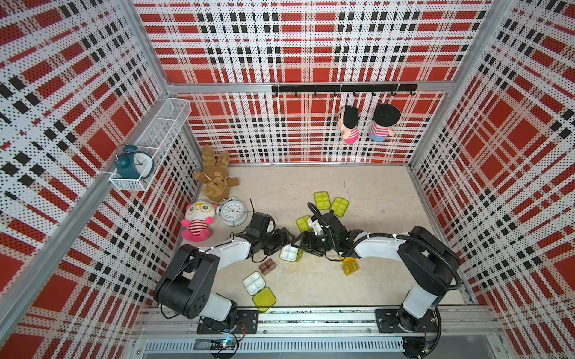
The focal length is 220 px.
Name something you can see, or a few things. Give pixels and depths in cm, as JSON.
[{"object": "small yellow transparent pillbox", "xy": [348, 269], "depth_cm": 84.7}, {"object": "white wire shelf basket", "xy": [154, 142], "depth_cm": 78.8}, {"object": "open green pillbox front", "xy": [263, 300], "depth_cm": 80.4}, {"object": "blue dressed hanging doll", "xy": [385, 116], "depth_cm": 93.9}, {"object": "brown teddy bear", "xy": [215, 177], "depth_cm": 105.1}, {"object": "pink dressed hanging doll", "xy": [348, 120], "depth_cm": 96.3}]
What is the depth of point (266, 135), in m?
1.146
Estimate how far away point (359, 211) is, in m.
1.047
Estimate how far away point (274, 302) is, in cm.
78.8
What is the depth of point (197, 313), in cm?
45.2
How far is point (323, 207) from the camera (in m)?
1.051
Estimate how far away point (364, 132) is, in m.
1.138
